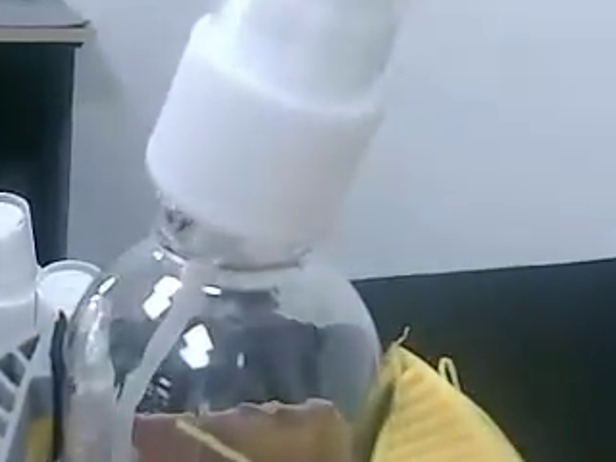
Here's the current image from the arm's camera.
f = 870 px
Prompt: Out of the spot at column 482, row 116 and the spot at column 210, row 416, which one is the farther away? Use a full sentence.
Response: Given the spot at column 482, row 116 and the spot at column 210, row 416, the farther one from the lens is the spot at column 482, row 116.

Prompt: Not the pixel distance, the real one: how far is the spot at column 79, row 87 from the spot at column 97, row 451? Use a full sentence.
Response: Measured in 3D, the distance from the spot at column 79, row 87 to the spot at column 97, row 451 is 1.73 metres.

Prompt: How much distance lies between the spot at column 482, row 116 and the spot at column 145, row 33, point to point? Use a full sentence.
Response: The spot at column 482, row 116 and the spot at column 145, row 33 are 0.80 metres apart.

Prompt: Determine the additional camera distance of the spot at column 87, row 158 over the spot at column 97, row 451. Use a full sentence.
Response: The depth of the spot at column 87, row 158 minus the depth of the spot at column 97, row 451 comes out to 1.71 metres.

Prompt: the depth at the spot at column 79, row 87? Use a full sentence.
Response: The distance from the camera to the spot at column 79, row 87 comes out to 1.75 metres.

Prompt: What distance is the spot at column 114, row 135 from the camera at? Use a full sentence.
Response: Relative to the camera, the spot at column 114, row 135 sits at a depth of 1.71 metres.

